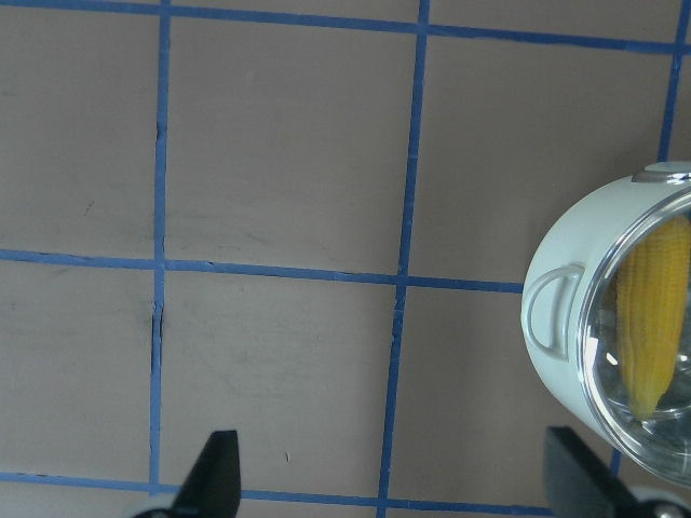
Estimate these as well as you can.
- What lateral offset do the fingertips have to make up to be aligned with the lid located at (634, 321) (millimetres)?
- 228 mm to the right
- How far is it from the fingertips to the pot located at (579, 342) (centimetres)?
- 25.6 cm
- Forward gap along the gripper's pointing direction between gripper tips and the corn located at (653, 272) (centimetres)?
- 24.4 cm
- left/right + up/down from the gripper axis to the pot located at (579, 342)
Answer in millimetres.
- 156 mm to the right, 24 mm down
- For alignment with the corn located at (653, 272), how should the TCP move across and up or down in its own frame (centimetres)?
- 23.3 cm to the right, 2.2 cm up
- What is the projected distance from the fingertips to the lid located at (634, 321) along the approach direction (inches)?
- 10.2 in
